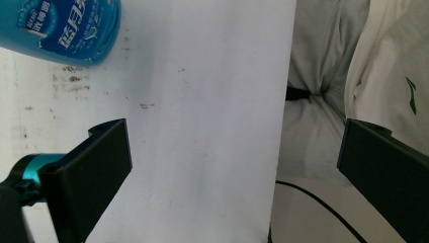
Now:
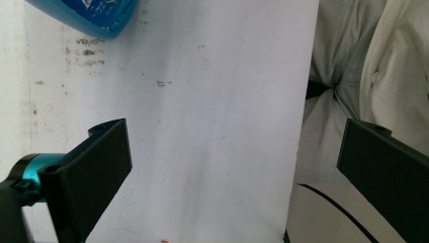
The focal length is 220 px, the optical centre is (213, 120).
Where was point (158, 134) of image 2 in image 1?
[143, 153]
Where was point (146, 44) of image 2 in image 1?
[129, 69]
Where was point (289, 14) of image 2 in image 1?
[266, 37]
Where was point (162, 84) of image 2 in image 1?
[145, 107]
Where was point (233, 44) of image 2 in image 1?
[212, 67]
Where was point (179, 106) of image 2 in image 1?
[162, 127]
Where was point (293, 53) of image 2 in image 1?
[271, 74]
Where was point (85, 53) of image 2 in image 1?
[71, 79]
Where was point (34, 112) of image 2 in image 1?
[25, 136]
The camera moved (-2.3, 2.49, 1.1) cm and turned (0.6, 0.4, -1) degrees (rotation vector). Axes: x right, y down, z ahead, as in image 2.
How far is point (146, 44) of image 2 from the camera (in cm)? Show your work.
Same point in image 1: (129, 69)
Lens distortion: small
Without the rotation = (129, 69) rotated by (-0.6, -0.4, 1) degrees = (128, 70)
Disparity in y = 70 - 44 = 26 px
Pixels from centre = 70 - 120 = -50 px
Depth = (focal length * move down - pixels from centre * move ahead) / disparity = (220 * 2.49 - (-50) * 1.1) / 26 = (547.8 - (-55)) / 26 = 602.8 / 26 = 23.2 cm
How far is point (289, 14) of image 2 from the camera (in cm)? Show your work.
Same point in image 1: (266, 37)
Lens distortion: small
Without the rotation = (266, 37) rotated by (-0.6, -0.4, 1) degrees = (266, 41)
Disparity in y = 41 - 14 = 27 px
Pixels from centre = 41 - 120 = -79 px
Depth = (focal length * move down - pixels from centre * move ahead) / disparity = (220 * 2.49 - (-79) * 1.1) / 27 = (547.8 - (-86.9)) / 27 = 634.7 / 27 = 23.5 cm
